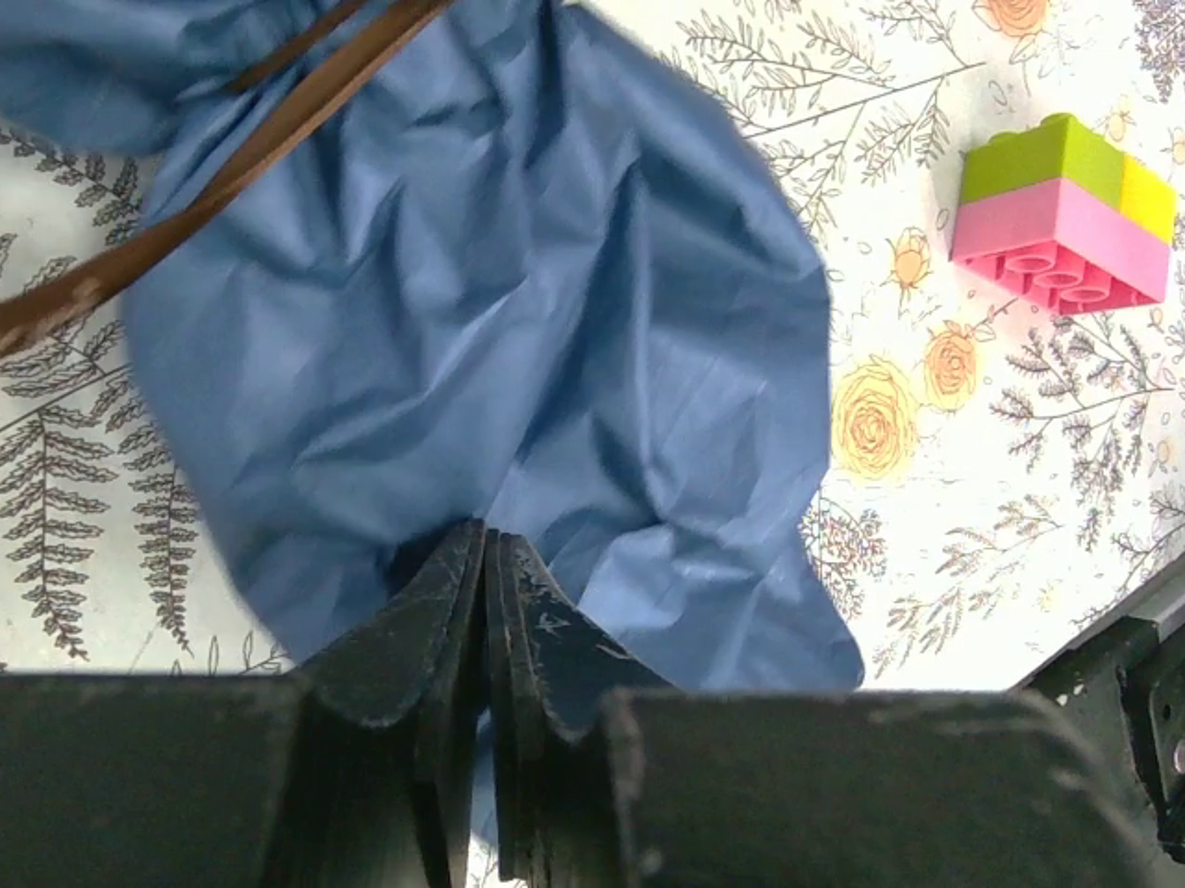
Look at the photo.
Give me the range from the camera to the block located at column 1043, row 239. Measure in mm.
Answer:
Roughly 231 mm
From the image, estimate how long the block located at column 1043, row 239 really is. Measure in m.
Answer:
Roughly 0.070 m
